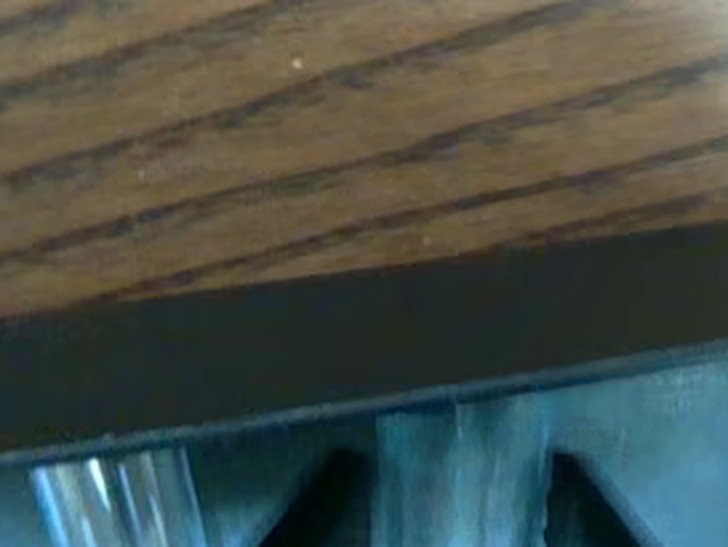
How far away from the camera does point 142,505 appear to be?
11.4 cm

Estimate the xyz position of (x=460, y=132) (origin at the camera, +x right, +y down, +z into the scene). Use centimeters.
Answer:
(1.1, -1.6, 9.9)

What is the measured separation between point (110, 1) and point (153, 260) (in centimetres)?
2.9

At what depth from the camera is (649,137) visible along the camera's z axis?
99 millimetres

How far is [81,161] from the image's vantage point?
101mm

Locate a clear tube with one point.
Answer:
(454, 521)

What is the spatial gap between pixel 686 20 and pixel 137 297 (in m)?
0.071

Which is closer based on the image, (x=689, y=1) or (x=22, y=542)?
(x=689, y=1)

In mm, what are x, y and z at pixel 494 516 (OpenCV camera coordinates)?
(17, 31, 112)

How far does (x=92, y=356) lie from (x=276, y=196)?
2.8cm

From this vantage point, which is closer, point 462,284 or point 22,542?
point 462,284

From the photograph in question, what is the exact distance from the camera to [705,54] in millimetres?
95

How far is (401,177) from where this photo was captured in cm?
10.1

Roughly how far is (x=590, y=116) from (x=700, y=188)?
1.6 centimetres

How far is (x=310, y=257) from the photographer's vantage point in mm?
105

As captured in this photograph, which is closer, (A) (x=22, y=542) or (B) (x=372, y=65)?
(B) (x=372, y=65)

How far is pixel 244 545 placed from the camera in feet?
0.377

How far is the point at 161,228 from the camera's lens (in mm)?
104
